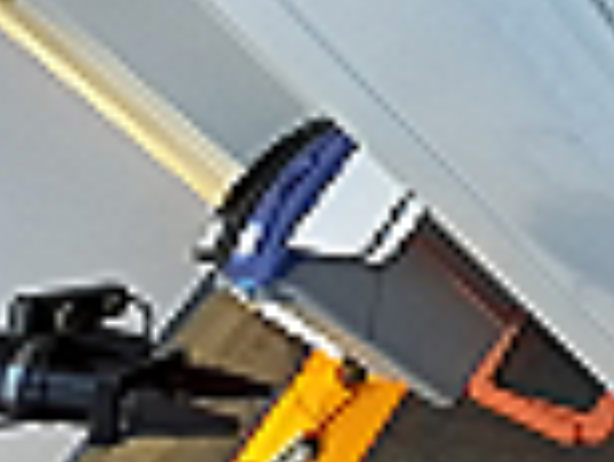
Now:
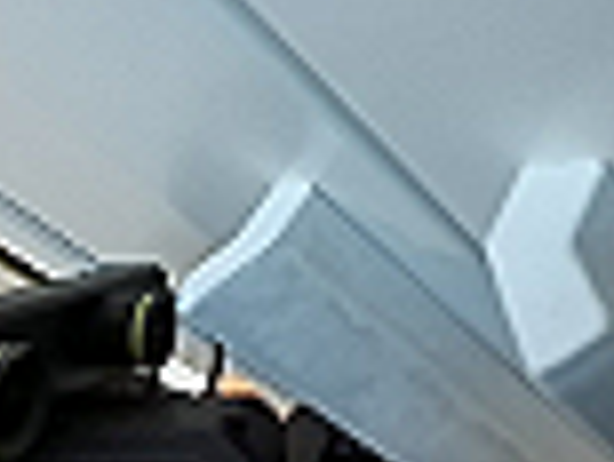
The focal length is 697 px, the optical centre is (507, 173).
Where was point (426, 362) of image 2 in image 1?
[530, 2]
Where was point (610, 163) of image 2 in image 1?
out of view
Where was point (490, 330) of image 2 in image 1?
out of view
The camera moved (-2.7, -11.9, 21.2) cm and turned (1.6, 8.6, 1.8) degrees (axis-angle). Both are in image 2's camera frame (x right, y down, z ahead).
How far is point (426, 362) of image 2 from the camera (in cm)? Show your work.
In image 1: (530, 2)
Lens distortion: small
Corrected for the turn = (530, 2) rotated by (-1.6, -8.6, -1.8) degrees = (420, 22)
Shift in y = 22 − 362 = -340 px
Pixels from centre = 22 − 173 = -151 px
Depth = (focal length × move down − pixels from centre × move ahead) / shift = (697 × (-11.9) − (-151) × 21.2) / (-340) = (-8294.3 − (-3201.2)) / (-340) = -5093.1 / (-340) = 15.0 cm
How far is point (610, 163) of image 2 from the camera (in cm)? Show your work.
In image 1: out of view, so can't triangulate
Depth ≈ 8.8 cm
